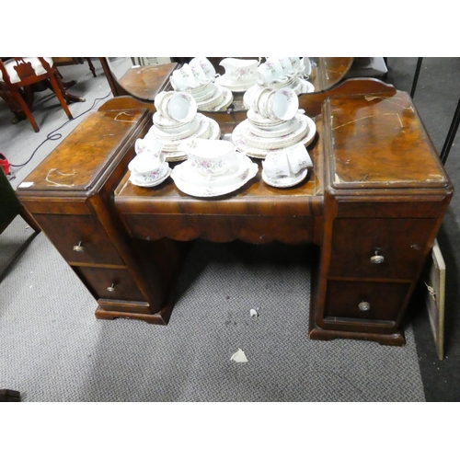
the white china plate at x=211, y=185 overall length: 0.30m
the white china plate at x=211, y=185 distance to camera: 1.68m
